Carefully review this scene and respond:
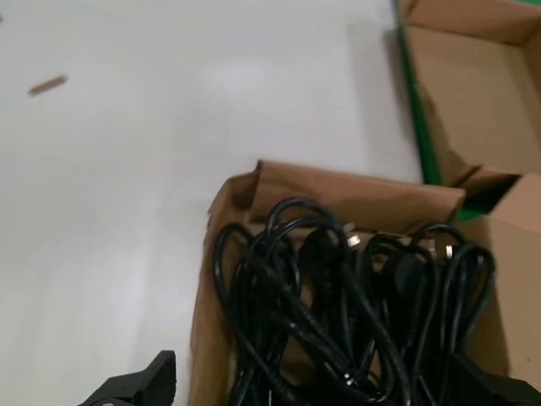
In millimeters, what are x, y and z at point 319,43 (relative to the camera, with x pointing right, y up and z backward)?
(57, 182, -438)

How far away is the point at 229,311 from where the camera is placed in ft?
0.856

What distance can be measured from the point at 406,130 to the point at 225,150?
7.63 inches

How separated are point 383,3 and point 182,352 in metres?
0.470

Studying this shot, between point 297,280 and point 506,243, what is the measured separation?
19.1 centimetres

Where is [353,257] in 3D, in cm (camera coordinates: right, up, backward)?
(6.3, -4.1, -29.1)

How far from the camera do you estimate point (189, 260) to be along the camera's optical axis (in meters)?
0.306

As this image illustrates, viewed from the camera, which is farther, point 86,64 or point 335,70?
point 335,70

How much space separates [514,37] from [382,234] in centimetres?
36.0

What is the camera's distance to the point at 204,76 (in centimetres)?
38.7

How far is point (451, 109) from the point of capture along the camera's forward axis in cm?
42.5

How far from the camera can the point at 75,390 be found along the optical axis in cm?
25.5

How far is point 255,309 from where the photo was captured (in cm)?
27.3

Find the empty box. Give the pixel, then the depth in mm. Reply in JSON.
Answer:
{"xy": [478, 78], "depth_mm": 455}

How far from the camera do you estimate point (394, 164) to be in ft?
1.256

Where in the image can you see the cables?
(348,317)

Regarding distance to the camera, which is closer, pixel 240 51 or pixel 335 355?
pixel 335 355

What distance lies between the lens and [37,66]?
1.171 ft
